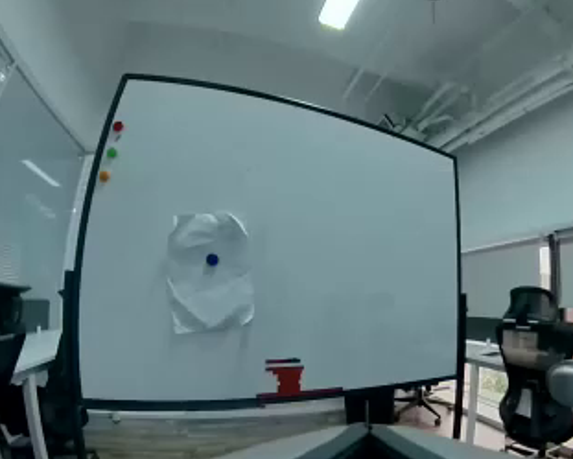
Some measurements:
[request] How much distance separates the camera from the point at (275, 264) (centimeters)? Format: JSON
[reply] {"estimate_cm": 77.0}
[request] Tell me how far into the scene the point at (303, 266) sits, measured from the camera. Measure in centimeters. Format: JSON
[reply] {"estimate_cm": 78.4}
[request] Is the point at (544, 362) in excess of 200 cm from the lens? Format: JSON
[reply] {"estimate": false}
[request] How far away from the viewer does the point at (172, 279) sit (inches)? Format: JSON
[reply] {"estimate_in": 28.0}
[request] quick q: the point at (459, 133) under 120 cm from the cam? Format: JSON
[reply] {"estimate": false}
